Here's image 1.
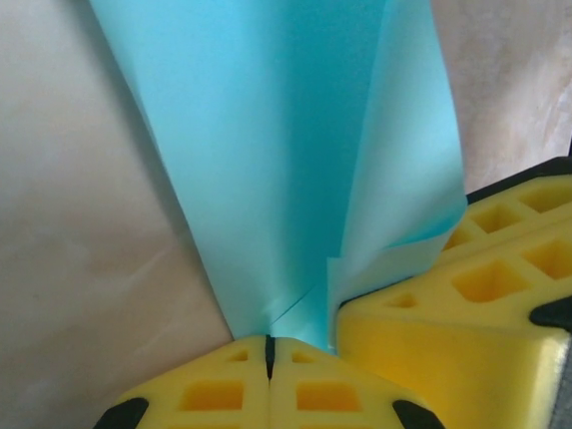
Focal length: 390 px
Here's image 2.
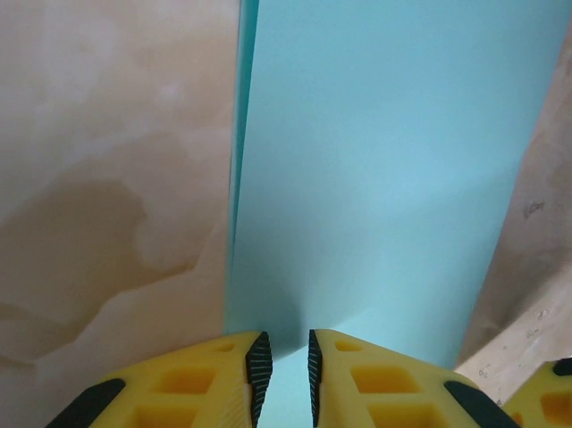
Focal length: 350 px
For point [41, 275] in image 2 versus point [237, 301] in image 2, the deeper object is point [237, 301] in image 2.
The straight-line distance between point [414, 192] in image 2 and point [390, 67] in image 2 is 4 centimetres.
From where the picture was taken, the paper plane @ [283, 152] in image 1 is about 9 centimetres away.
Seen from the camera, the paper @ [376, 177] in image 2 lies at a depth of 9 centimetres.
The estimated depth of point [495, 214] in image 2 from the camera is 13 centimetres.
